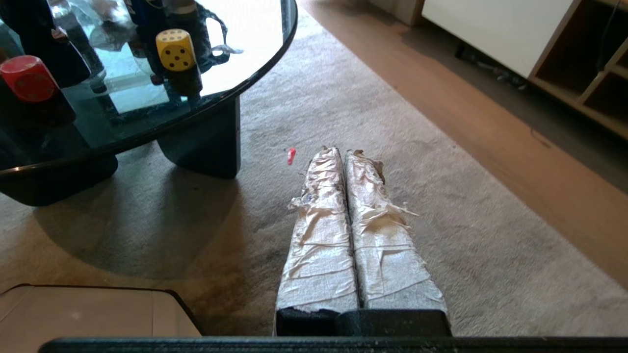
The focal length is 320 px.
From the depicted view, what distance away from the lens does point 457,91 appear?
4.110 ft

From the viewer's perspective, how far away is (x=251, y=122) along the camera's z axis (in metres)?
1.10

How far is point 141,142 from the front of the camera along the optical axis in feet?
1.41

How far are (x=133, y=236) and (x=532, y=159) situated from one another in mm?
1217

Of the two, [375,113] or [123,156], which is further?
[375,113]

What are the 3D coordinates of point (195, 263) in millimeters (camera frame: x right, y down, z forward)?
(-289, 205, 762)

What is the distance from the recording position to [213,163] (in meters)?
0.88

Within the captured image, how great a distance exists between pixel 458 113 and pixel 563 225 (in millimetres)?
498

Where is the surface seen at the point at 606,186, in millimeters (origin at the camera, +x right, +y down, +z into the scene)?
(895, 25, 957)

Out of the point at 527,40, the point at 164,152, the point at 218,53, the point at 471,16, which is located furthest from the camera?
the point at 471,16

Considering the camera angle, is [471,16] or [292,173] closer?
[292,173]

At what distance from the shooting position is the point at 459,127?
1.11m

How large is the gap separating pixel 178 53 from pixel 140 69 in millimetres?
83

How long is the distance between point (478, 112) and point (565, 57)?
0.33m

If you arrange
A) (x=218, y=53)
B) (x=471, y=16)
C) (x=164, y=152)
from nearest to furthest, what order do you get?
1. (x=218, y=53)
2. (x=164, y=152)
3. (x=471, y=16)

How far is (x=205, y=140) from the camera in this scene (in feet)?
2.62

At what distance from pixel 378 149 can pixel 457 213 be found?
0.31 m

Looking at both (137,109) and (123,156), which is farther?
(123,156)

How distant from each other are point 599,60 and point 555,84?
131mm

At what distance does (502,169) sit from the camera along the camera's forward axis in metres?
0.99

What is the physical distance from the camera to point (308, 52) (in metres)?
1.41

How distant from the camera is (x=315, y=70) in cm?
132.1

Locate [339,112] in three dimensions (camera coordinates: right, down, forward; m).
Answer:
(0.088, -0.238, 1.142)
